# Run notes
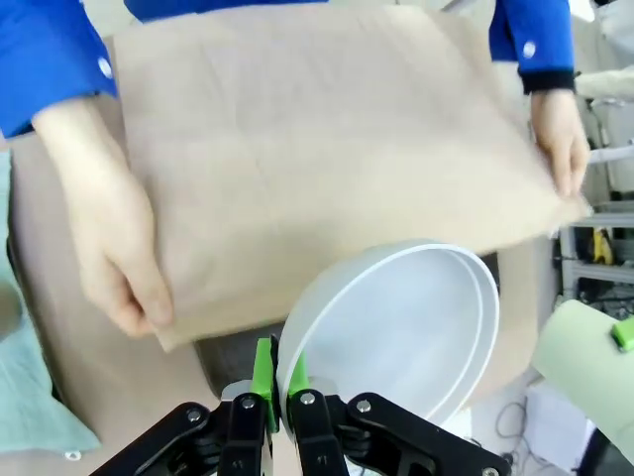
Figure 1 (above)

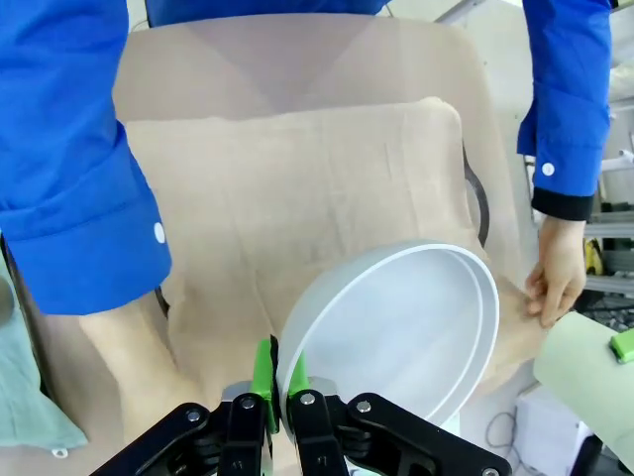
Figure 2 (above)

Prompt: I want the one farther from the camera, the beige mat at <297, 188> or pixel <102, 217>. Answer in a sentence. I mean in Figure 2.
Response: Between the beige mat at <297, 188> and pixel <102, 217>, the one lying at greater depth is the beige mat at <297, 188>.

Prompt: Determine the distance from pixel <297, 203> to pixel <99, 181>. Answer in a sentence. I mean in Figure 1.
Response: Between pixel <297, 203> and pixel <99, 181>, the distance is 0.185 metres.

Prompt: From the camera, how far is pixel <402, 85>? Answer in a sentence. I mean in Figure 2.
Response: Pixel <402, 85> lies at roughly 0.444 metres from the camera.

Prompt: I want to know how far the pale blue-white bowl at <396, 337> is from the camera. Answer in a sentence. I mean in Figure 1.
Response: The pale blue-white bowl at <396, 337> is at a depth of 0.172 metres.

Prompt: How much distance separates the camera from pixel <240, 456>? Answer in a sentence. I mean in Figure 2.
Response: Pixel <240, 456> is at a depth of 0.075 metres.

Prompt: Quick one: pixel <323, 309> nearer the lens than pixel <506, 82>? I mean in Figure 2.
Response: Yes.

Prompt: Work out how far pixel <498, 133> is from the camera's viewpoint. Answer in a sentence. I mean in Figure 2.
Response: The range from the camera to pixel <498, 133> is 0.501 metres.

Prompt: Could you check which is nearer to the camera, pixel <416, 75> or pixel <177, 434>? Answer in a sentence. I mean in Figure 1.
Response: For pixel <416, 75> versus pixel <177, 434>, closer to the camera is pixel <177, 434>.

